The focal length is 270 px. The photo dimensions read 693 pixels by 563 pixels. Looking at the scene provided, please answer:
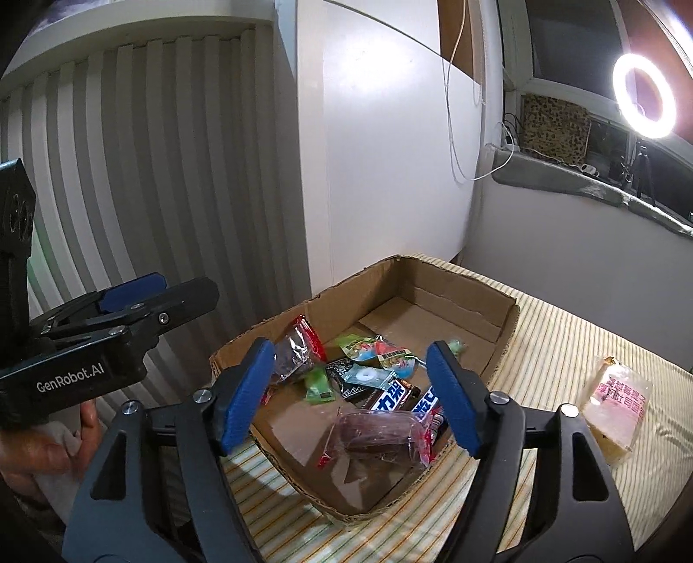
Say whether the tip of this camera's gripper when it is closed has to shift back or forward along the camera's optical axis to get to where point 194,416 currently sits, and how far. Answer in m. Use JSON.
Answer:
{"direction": "back", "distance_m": 0.068}

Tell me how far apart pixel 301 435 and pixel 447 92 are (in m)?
0.60

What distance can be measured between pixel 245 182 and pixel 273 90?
14.1cm

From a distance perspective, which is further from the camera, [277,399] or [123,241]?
[123,241]

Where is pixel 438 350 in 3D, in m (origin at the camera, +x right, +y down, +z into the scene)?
(0.038, 0.031, 0.103)

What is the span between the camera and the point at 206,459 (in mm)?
47

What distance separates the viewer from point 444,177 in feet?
1.71

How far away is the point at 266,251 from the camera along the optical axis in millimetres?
365

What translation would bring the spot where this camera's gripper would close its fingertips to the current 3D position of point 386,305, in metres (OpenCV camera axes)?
(0.048, 0.002, 0.202)

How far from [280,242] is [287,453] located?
0.24 meters

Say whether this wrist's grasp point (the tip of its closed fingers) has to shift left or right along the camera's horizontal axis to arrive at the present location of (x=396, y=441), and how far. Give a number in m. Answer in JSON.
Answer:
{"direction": "right", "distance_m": 0.028}

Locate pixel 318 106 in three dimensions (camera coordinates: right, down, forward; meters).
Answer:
(-0.028, -0.166, 0.226)

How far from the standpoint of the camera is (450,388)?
3.36 inches

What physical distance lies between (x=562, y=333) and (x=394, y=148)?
355 millimetres

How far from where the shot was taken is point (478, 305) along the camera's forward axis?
27.5 centimetres

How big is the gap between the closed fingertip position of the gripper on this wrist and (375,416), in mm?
60

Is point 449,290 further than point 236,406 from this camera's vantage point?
Yes

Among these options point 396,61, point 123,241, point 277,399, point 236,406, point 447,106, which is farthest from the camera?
point 447,106

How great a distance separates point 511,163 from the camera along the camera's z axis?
0.61 metres

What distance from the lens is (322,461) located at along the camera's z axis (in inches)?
5.24

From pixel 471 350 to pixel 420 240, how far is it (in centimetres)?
31.0

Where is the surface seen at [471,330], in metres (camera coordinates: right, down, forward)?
(0.144, 0.065, 0.282)

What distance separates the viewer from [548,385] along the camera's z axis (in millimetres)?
206

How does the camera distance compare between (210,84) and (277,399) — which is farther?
(210,84)

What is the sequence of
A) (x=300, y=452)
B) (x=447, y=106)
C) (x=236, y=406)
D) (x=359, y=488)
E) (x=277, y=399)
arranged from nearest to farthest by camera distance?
(x=236, y=406) < (x=359, y=488) < (x=300, y=452) < (x=277, y=399) < (x=447, y=106)

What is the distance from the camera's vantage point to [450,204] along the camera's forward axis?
0.60 metres

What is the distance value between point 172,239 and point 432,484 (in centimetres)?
37.9
